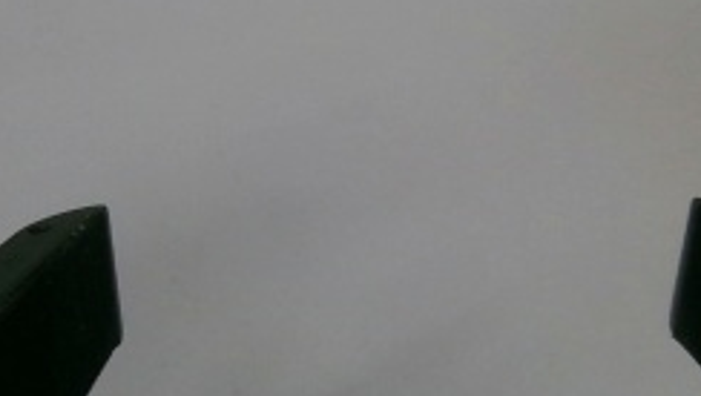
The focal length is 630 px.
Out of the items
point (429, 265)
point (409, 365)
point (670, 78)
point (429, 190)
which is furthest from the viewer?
point (670, 78)

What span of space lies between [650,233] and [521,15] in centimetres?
13.7

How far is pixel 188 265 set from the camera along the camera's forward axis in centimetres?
17.7

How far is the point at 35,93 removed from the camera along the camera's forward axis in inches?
8.67

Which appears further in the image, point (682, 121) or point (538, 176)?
point (682, 121)

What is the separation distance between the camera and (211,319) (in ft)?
0.54

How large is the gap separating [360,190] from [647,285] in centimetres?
9.3

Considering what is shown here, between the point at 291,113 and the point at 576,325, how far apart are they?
0.394 feet

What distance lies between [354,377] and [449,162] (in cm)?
9.2

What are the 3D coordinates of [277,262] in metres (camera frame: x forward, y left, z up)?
(0.182, 0.022, -0.019)

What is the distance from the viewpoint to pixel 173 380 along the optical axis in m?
0.15

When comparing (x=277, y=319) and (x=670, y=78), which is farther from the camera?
(x=670, y=78)

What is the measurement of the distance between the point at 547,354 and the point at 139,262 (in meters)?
0.12

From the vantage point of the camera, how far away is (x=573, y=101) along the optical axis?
25.5 centimetres

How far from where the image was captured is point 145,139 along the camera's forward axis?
0.21m

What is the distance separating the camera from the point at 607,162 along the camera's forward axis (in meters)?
0.23

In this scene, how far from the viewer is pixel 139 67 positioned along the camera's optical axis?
0.24 m

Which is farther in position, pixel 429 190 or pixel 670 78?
pixel 670 78

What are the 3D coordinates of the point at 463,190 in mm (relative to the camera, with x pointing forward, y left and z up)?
(211, -38, 2)

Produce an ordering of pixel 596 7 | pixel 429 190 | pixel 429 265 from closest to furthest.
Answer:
pixel 429 265, pixel 429 190, pixel 596 7

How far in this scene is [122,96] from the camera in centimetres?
22.5

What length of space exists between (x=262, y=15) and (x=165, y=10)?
0.04 metres

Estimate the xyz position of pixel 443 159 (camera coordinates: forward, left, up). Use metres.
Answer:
(0.222, -0.033, 0.014)
